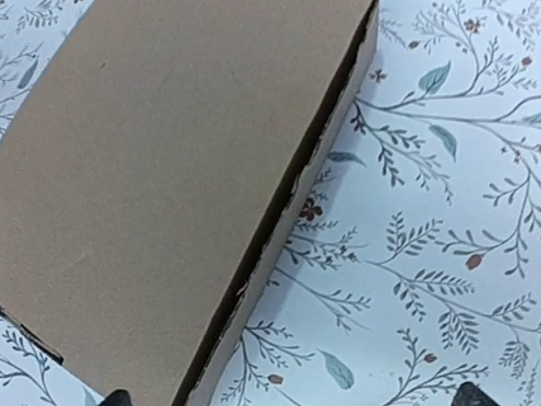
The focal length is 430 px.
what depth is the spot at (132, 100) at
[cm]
22.4cm.
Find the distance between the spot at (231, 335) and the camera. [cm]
21.0cm.
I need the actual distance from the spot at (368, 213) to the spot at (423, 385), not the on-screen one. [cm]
10.4cm.
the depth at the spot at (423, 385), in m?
0.214m.
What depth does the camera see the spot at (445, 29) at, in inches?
10.9in.
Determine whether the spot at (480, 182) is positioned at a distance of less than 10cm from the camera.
No.
